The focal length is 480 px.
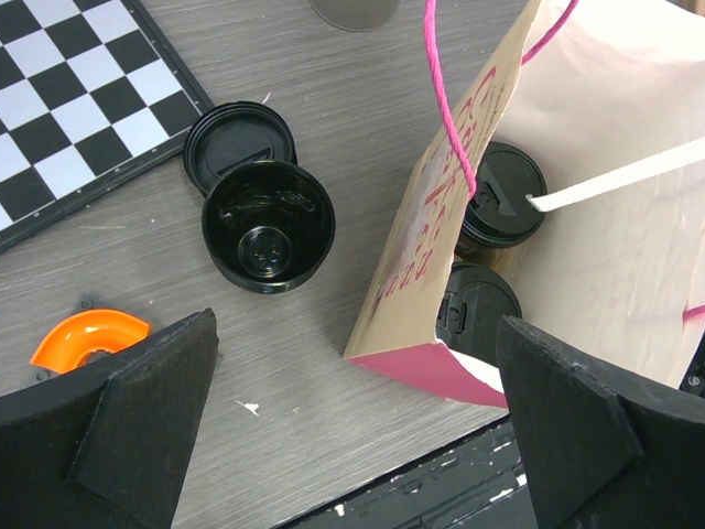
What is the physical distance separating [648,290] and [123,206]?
0.41 meters

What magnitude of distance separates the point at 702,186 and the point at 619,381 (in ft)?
0.67

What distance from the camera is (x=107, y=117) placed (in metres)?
0.42

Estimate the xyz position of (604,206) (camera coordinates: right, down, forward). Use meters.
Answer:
(0.169, -0.039, 0.313)

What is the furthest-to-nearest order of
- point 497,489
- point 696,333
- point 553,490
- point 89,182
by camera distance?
point 497,489 → point 89,182 → point 696,333 → point 553,490

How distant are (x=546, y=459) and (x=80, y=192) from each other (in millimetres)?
419

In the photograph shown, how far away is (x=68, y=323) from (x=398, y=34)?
429 mm

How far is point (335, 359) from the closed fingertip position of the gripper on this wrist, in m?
0.30

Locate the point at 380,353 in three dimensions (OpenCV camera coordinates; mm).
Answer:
(17, 53, 282)

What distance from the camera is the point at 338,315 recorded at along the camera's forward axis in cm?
44.7

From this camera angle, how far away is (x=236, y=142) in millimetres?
417

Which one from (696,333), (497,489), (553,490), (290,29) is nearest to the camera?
(553,490)

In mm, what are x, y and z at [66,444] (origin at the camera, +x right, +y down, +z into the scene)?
(-45, 28, 75)

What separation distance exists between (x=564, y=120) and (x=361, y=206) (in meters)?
0.20

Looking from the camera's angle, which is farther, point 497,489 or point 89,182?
point 497,489

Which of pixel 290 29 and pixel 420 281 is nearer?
pixel 420 281

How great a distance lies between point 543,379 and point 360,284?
350 millimetres

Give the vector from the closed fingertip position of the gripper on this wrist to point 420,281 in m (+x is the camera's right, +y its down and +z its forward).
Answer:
(0.033, -0.010, 0.091)

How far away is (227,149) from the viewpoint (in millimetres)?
415

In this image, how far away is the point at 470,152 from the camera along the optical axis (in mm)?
245

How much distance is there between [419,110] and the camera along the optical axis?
1.665 feet

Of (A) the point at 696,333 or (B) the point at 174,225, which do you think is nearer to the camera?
(A) the point at 696,333

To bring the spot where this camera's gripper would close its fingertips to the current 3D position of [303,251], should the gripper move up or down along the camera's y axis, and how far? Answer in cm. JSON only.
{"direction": "up", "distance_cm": 2.9}

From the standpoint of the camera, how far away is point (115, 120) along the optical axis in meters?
0.42

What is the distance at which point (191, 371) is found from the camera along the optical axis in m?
0.13

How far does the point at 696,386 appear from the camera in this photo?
0.50 metres

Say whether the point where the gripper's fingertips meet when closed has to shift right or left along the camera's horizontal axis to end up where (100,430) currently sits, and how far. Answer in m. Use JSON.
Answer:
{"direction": "left", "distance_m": 0.046}
